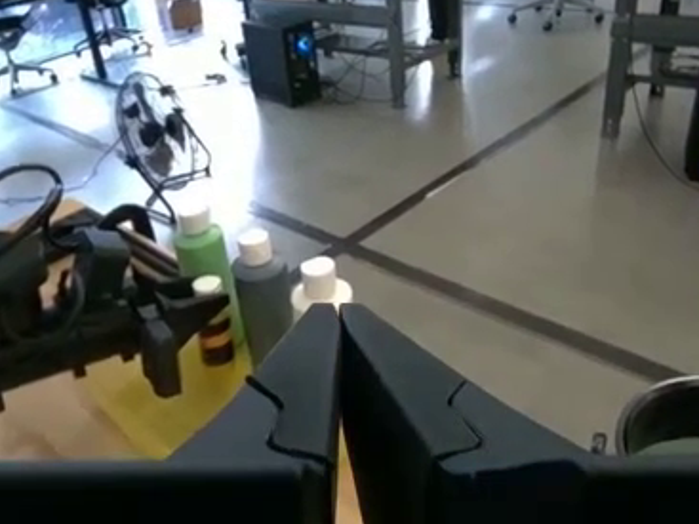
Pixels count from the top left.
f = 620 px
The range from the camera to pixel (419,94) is 3.67 meters.
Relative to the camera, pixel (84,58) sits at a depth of 4.83 meters.
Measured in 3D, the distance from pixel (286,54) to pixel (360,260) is 1.76 meters.
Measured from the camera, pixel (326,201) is 2.68 meters away.
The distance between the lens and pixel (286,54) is 3.53 meters.
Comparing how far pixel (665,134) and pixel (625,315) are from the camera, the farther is pixel (665,134).
